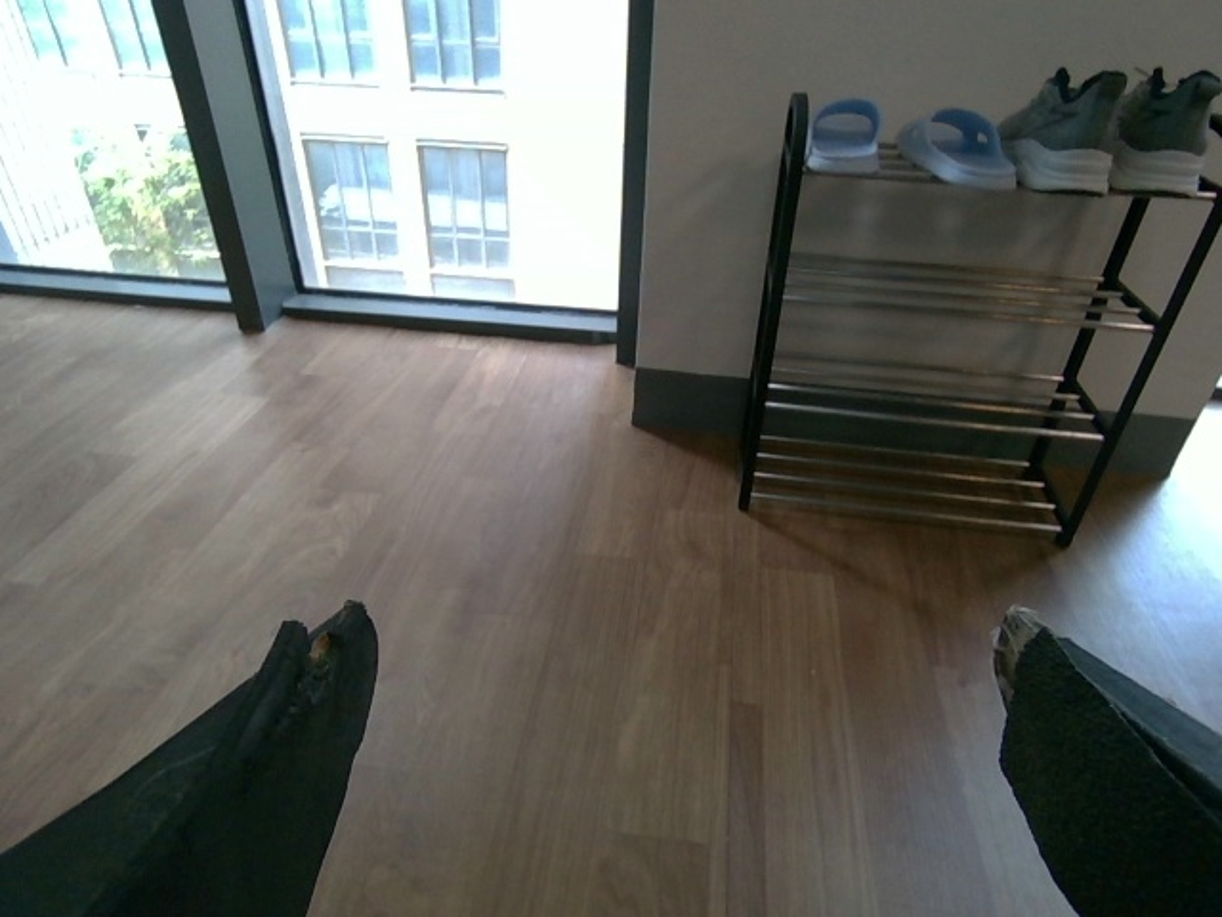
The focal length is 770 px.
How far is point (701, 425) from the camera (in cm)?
132.8
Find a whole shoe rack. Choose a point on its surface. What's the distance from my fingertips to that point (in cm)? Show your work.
Where the fingertips would meet: pixel (676, 629), depth ≈ 10.2 cm
Whole shoe rack: pixel (795, 457), depth ≈ 125.0 cm
Ahead = object depth − fingertip depth = 125.0 − 10.2 = 114.8 cm
Right of the fingertips ≈ 29.5 cm
Down from the fingertips ≈ -3.9 cm
Distance = √(ahead² + right² + down²) = √(114.8² + 29.5² + (-3.9)²) = 118.6 cm
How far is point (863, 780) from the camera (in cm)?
76.4
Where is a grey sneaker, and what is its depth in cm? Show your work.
Location: (1054, 138)
Opposite edges: (1056, 189), (1065, 69)
Span in the image = √((1065 − 1056)² + (189 − 69)²) = 120 px
Physical span ≈ 13.5 cm
Depth = focal length × physical span ÷ span in the image = 770 × 13.5 ÷ 120 = 86.6 cm
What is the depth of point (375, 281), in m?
1.828
